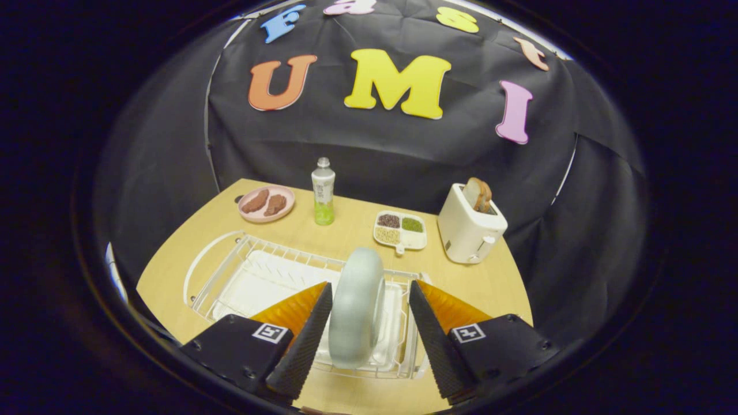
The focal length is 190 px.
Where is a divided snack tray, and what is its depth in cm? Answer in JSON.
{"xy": [400, 230], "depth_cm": 57.4}
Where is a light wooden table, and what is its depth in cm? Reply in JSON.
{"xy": [496, 282], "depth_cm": 43.8}
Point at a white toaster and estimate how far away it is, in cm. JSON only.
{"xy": [470, 227], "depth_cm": 41.1}
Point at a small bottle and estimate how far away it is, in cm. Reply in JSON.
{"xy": [323, 192], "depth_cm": 49.1}
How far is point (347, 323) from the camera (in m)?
0.115
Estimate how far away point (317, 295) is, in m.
0.121
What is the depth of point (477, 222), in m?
0.401
